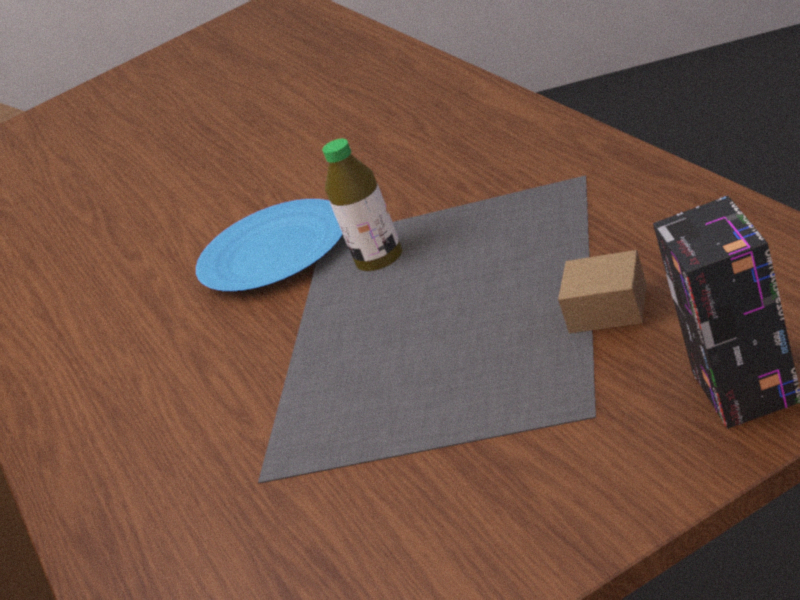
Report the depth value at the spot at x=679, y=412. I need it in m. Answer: 1.21
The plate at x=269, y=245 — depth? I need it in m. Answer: 1.72
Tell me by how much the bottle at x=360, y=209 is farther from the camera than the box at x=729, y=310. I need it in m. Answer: 0.43
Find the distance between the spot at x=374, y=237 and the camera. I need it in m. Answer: 1.56
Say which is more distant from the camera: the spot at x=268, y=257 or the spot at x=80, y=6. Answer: spot at x=80, y=6
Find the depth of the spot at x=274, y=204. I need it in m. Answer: 1.82
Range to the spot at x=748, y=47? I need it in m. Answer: 3.85
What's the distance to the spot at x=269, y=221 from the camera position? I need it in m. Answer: 1.76
